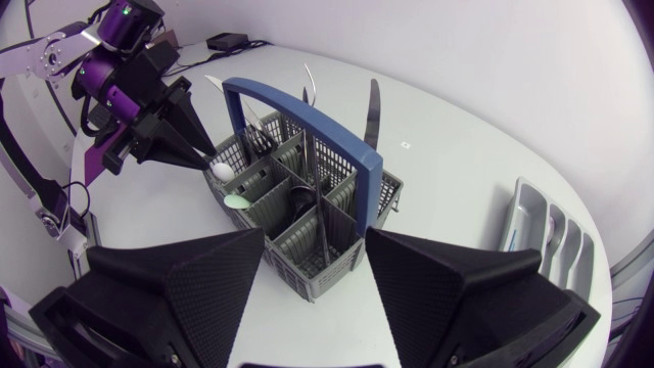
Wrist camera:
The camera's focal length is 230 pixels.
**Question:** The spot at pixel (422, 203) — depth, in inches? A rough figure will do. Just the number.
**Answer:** 14

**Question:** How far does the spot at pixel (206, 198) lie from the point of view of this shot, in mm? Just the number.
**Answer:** 389

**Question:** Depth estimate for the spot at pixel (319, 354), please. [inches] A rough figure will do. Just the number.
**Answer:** 9

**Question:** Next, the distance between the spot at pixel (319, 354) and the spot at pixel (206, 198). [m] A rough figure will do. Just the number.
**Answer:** 0.32

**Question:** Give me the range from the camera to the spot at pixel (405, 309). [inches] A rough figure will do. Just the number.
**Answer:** 3

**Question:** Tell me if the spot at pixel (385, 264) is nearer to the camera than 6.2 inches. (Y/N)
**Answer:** Y

